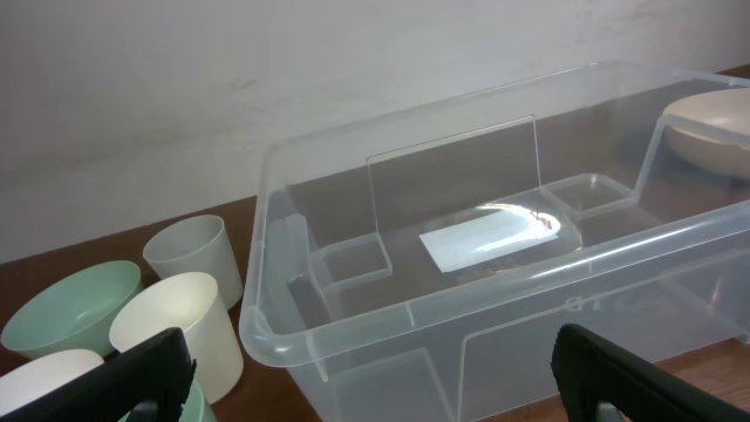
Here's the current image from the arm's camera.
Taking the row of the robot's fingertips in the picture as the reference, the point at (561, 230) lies above it.
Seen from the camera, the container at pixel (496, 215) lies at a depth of 42.9cm.
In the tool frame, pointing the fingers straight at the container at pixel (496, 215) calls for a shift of 13.5cm right and 12.0cm down.
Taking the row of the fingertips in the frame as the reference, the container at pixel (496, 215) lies above it.
